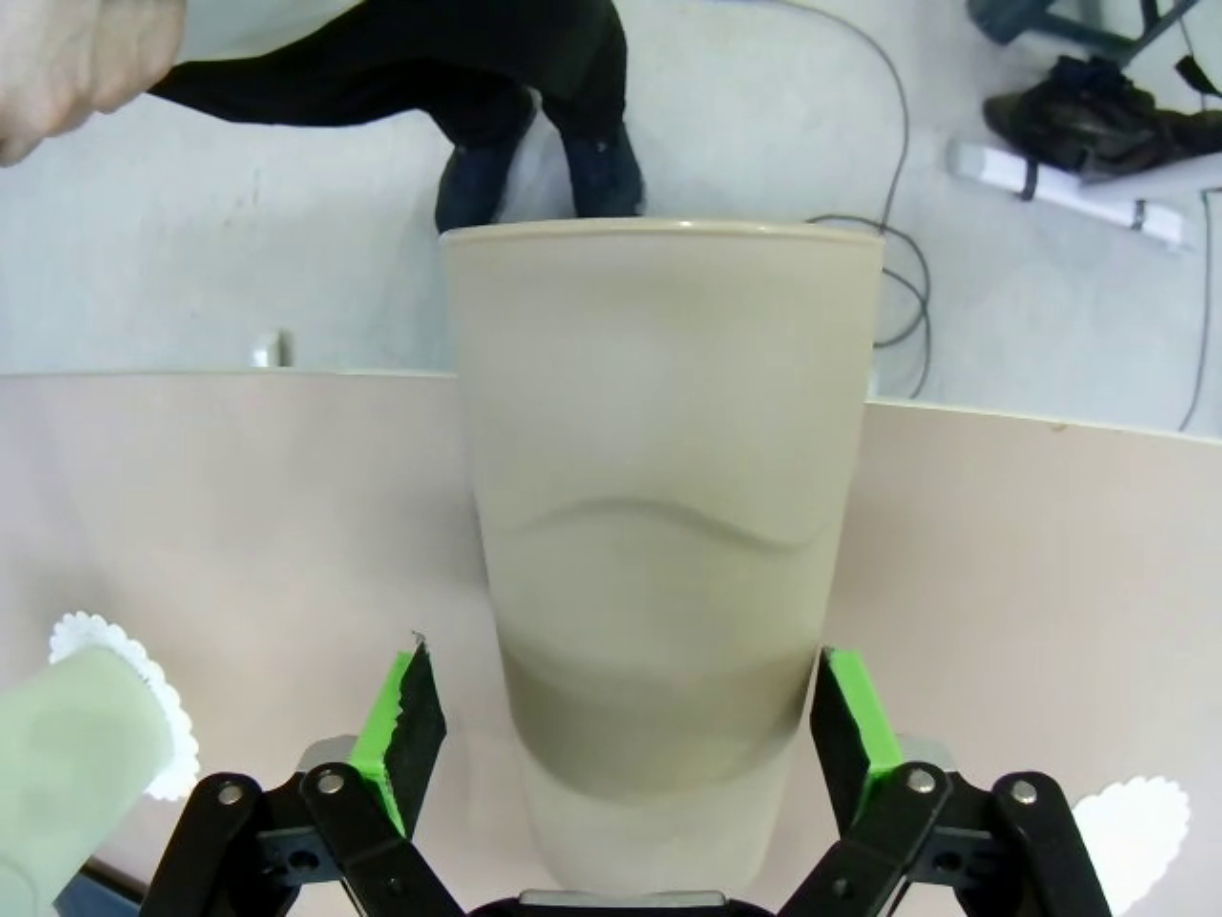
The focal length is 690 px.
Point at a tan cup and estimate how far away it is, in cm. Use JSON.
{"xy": [661, 438], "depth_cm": 10.4}
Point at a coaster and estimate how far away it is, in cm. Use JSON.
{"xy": [170, 715], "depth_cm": 23.8}
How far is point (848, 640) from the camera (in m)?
0.194
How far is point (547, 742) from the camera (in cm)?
13.8
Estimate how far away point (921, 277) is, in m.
0.970
